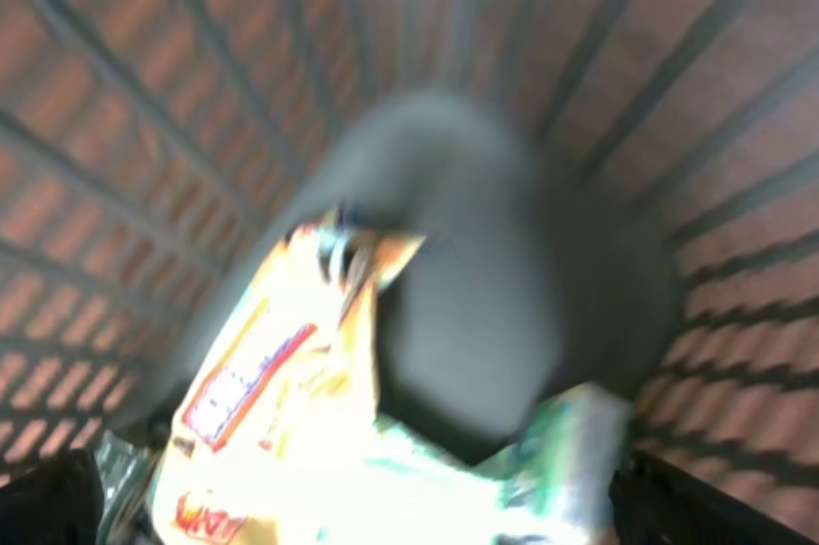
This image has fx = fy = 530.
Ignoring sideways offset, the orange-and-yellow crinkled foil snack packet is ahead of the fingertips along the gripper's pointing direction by 13.8 cm.
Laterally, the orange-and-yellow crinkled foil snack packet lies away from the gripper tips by 3.7 cm to the left.
